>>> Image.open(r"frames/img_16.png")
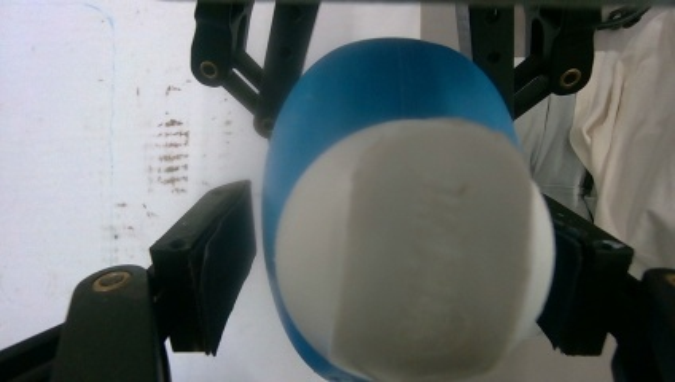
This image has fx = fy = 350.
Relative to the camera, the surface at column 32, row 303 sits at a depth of 13.4 inches.
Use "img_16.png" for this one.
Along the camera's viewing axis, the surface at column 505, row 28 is 3.3 inches out.
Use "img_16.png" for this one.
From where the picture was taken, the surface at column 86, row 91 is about 13.5 inches away.
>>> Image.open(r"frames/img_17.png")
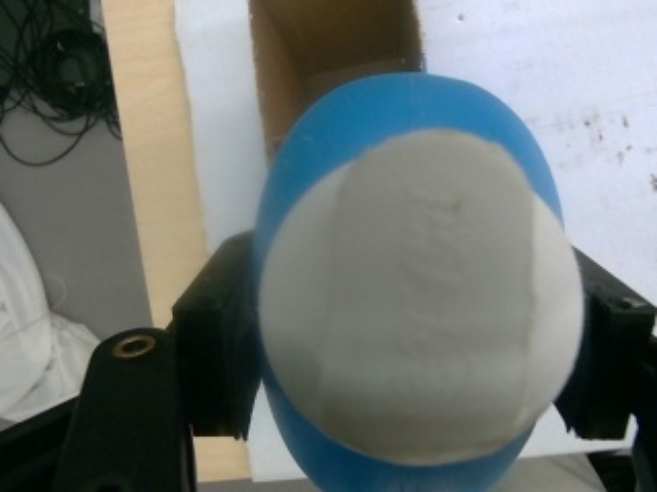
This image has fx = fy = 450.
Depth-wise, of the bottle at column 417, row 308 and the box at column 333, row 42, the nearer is the bottle.
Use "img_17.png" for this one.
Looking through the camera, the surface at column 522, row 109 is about 15.5 inches away.
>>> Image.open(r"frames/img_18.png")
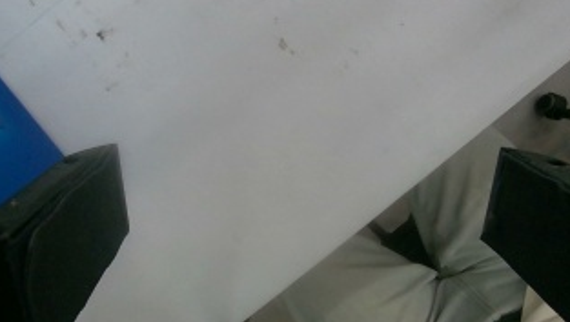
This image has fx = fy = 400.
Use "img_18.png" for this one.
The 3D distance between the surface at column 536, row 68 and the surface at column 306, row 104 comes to 7.9 inches.
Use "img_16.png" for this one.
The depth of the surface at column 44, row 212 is 13.4 inches.
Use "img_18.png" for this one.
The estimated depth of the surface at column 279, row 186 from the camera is 13.0 inches.
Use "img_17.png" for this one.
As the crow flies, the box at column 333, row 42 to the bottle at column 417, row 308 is 13.9 inches.
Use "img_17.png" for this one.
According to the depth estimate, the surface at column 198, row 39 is 18.1 inches from the camera.
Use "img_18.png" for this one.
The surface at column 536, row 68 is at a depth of 13.6 inches.
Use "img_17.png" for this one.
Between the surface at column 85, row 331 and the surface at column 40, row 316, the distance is 4.7 inches.
